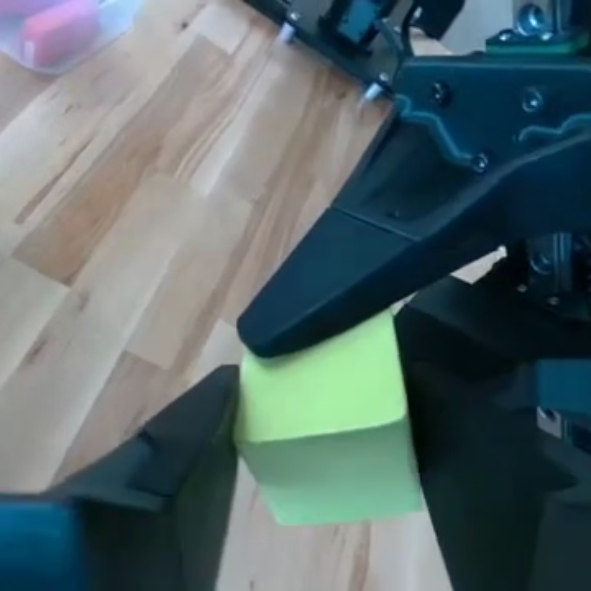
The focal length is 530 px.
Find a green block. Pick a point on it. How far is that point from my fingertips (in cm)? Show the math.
Where the fingertips would meet: at (328, 393), depth ~ 11.0 cm
Green block: at (325, 445), depth ~ 8.9 cm
Ahead = object depth - fingertip depth = 8.9 - 11.0 = -2.1 cm
Right of the fingertips ~ -0.2 cm
Down from the fingertips ~ 0.5 cm
Distance = sqrt(ahead**2 + right**2 + down**2) = sqrt((-2.1)**2 + (-0.2)**2 + 0.5**2) = 2.2 cm
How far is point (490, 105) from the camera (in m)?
0.110
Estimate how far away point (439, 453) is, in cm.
8.8
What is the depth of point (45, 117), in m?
0.356
